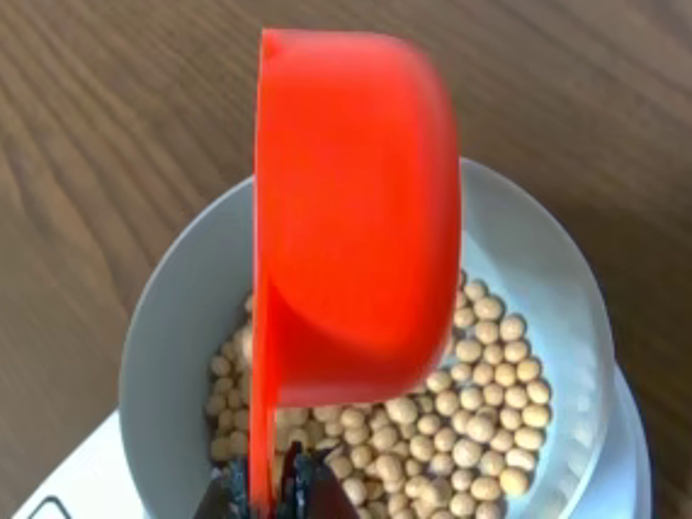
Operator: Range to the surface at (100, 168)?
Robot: 34.6 centimeters.
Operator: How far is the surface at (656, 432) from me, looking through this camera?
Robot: 24.9 centimeters.
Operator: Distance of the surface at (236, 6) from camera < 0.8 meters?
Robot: Yes.
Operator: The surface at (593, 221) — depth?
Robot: 28.2 centimeters.
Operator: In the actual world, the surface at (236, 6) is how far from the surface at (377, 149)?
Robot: 29.1 centimeters.
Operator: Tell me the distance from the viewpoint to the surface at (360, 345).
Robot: 10.1 centimeters.
